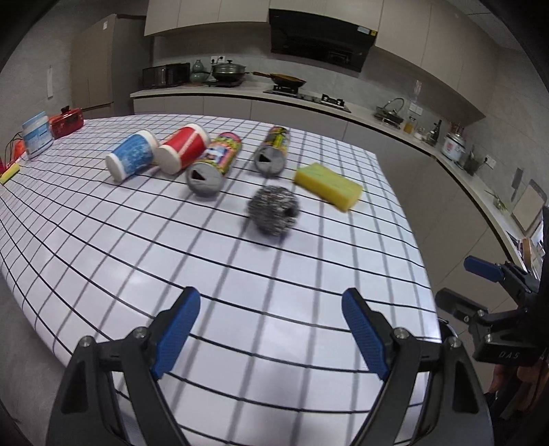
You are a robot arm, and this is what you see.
Roughly how far is the spot at <340, 387> from the spot at <369, 106> in the actual scene? Reply in plain English. I'd say 89.4 inches.
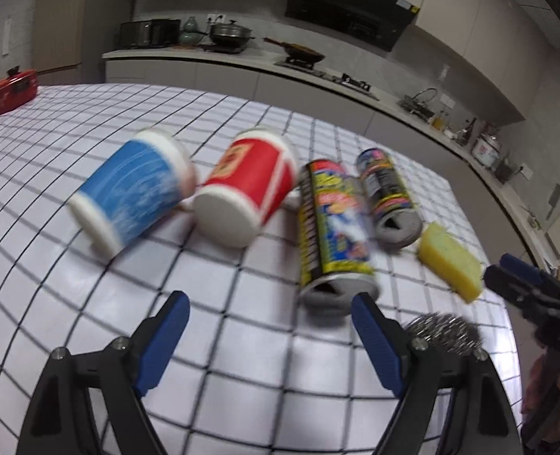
Roughly how far is the spot at <252, 110> from the spot at <137, 277> in the actual scene? Reply in plain English. I'd say 14.4 inches.
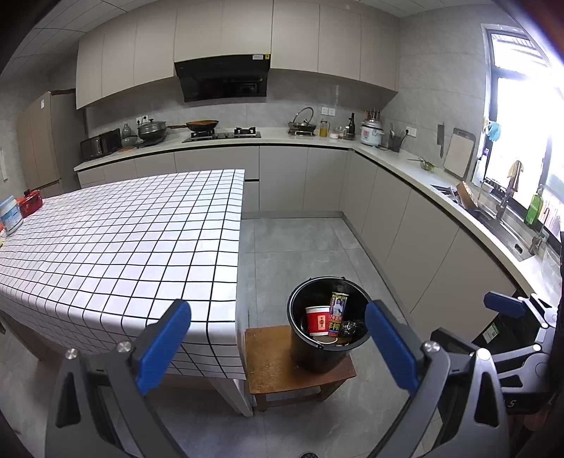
Roughly how far is the spot at <333, 214> from the spot at <414, 282> in the actual scene? Reply in plain English. I'd say 48.8 inches.
